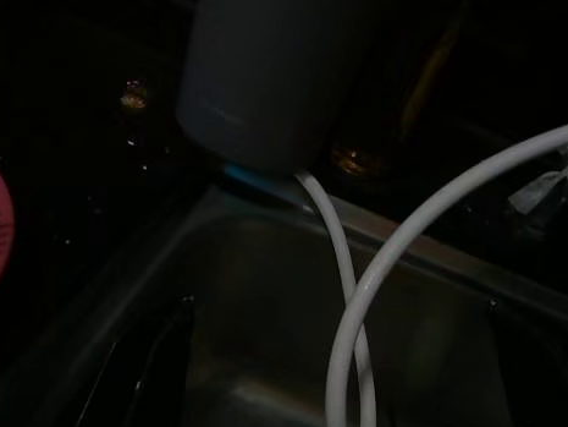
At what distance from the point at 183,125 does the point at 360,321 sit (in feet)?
0.637

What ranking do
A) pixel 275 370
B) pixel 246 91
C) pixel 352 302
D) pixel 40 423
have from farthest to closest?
pixel 275 370 > pixel 246 91 > pixel 352 302 > pixel 40 423

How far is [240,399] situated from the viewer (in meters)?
0.402

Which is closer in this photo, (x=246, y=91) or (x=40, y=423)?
(x=40, y=423)

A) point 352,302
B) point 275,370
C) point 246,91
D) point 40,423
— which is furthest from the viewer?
point 275,370

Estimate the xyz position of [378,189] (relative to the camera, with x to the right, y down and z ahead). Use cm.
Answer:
(7.6, -2.0, 39.9)

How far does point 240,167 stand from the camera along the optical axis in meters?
0.356

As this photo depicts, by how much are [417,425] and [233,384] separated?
16.5 cm

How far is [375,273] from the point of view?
0.256m

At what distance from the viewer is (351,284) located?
338mm

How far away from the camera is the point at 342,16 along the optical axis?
11.72 inches

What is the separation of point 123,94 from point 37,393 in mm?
247

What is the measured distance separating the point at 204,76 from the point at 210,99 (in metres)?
0.015

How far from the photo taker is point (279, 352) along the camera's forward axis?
1.321ft

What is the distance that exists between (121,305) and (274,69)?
0.552 ft

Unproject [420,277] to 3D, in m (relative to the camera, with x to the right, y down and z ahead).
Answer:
(0.100, 0.046, 0.354)

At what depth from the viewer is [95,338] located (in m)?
0.227

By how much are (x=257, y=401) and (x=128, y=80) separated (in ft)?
0.920

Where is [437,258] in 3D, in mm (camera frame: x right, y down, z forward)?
(113, 33, 357)

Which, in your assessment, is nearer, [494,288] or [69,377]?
[69,377]

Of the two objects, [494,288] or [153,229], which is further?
[494,288]

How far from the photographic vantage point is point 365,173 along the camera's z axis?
1.304ft

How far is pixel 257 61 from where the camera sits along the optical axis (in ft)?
1.025
